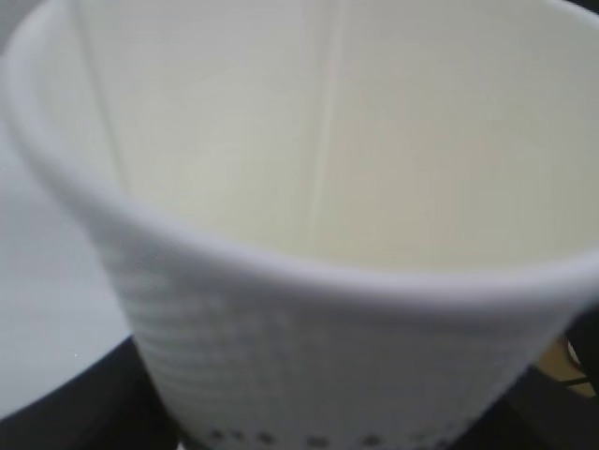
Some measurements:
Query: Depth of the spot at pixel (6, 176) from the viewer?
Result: 32.5 cm
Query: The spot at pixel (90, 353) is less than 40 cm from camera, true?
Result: yes
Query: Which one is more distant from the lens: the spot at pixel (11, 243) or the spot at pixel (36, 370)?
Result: the spot at pixel (11, 243)
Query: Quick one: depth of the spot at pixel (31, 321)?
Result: 23.2 cm
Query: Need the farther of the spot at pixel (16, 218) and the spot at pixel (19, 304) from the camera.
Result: the spot at pixel (16, 218)
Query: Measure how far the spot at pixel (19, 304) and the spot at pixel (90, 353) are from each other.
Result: 5.2 cm
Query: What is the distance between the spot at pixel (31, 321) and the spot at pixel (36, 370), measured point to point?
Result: 3.1 cm
